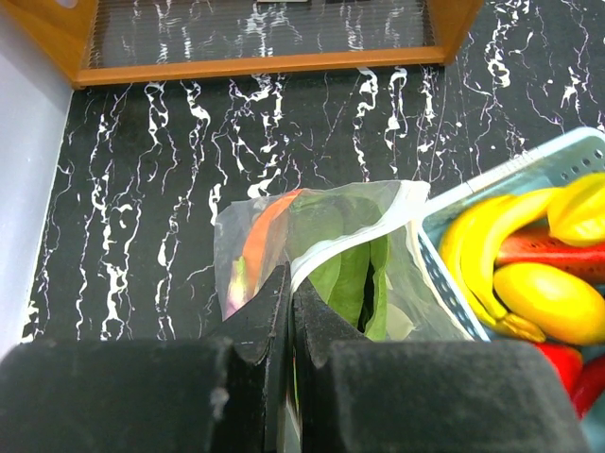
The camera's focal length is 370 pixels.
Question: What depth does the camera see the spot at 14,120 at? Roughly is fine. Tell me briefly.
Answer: 432mm from the camera.

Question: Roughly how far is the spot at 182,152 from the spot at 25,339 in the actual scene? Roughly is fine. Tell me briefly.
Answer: approx 273mm

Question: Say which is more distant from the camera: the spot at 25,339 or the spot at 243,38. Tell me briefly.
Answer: the spot at 243,38

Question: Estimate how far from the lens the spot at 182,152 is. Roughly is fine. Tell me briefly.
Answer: The camera is 458mm from the spot at 182,152.

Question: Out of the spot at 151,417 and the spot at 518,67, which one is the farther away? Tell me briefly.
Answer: It would be the spot at 518,67.

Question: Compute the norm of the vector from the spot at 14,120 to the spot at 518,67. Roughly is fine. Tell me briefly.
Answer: About 627mm, straight-line.

